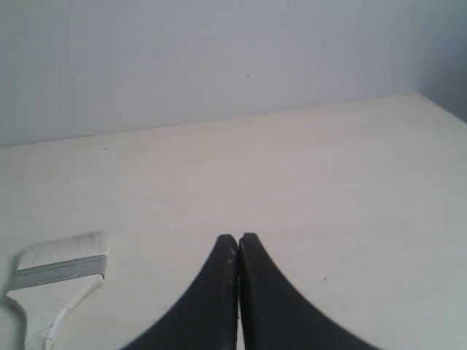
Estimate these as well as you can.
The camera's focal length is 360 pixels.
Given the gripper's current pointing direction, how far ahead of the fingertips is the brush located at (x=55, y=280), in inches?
approx. 8.6 inches
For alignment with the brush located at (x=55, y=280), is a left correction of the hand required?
yes
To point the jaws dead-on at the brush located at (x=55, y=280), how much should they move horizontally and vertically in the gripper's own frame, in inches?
left by 7.4 inches and down by 7.1 inches
